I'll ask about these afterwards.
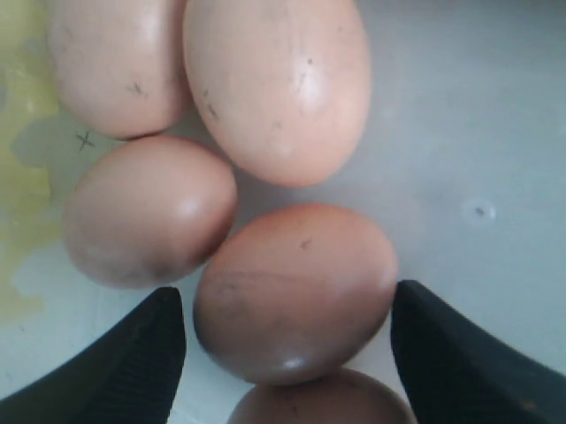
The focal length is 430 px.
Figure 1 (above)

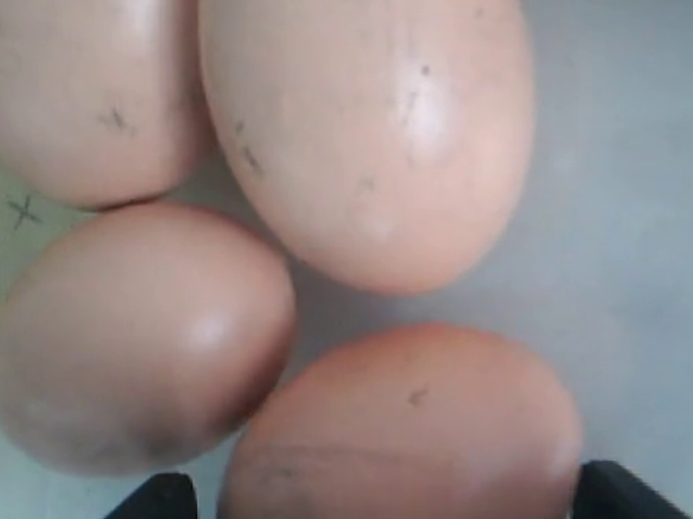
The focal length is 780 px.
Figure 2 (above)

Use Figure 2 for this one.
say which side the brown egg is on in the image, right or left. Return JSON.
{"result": "left"}

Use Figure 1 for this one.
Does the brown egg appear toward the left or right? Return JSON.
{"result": "left"}

